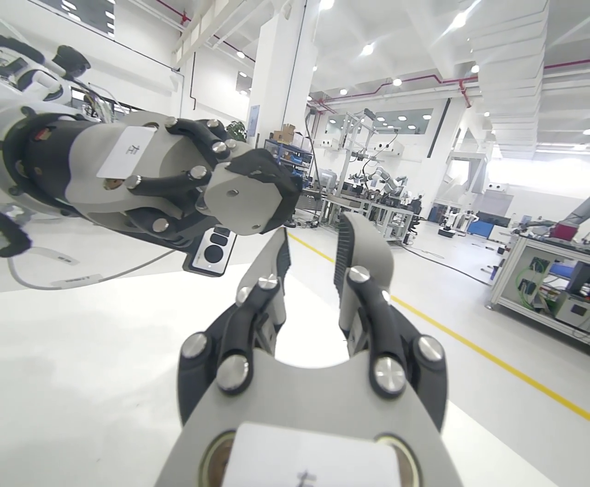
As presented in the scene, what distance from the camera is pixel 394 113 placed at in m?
6.514

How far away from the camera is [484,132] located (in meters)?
5.983

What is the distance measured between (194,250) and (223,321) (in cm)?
14.9

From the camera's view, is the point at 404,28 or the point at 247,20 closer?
the point at 404,28

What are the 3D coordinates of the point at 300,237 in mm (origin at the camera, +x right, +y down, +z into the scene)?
(-200, 163, 3451)

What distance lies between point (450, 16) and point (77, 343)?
5.766 metres

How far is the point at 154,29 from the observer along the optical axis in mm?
5559

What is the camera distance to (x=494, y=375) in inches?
56.69

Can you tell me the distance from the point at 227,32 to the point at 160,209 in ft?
25.228

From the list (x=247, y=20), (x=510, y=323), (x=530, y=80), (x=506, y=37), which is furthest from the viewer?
(x=247, y=20)

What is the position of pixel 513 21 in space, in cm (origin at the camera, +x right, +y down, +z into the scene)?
(302.3, -309.9, 305.2)

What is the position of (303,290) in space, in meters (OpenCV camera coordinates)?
(-0.027, 0.189, 0.623)

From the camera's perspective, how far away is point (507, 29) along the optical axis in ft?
10.395

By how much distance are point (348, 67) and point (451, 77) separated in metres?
2.553

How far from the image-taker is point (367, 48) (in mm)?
4857

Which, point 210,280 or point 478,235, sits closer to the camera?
point 210,280

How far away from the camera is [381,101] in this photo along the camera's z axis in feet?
21.483

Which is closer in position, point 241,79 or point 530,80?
point 530,80

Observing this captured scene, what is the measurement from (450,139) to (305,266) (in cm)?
596.7

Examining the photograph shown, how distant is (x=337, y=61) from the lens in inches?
216.87

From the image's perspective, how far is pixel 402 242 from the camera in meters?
4.708

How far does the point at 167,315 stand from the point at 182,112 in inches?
304.80

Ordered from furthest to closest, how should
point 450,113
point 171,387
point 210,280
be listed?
point 450,113 > point 210,280 > point 171,387
